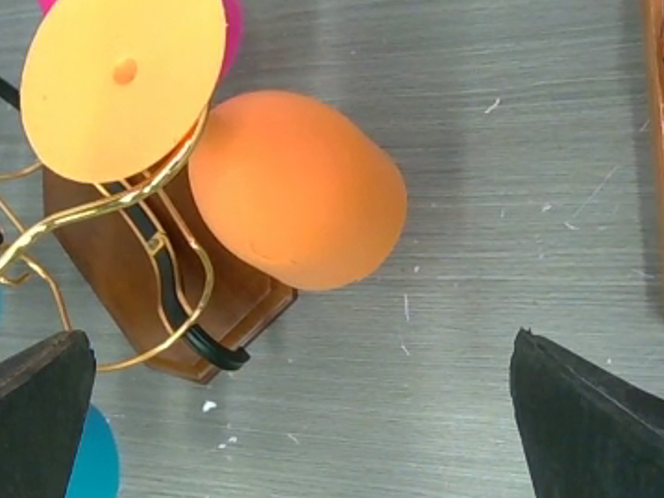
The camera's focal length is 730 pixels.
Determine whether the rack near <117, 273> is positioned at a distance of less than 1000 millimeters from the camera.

yes

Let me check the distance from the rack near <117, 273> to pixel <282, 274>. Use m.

approximately 0.230 meters

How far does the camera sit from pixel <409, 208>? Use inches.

approximately 18.4 inches

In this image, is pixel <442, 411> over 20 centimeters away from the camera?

yes

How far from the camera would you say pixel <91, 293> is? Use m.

approximately 0.536 meters

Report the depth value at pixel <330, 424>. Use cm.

approximately 46.8 centimeters

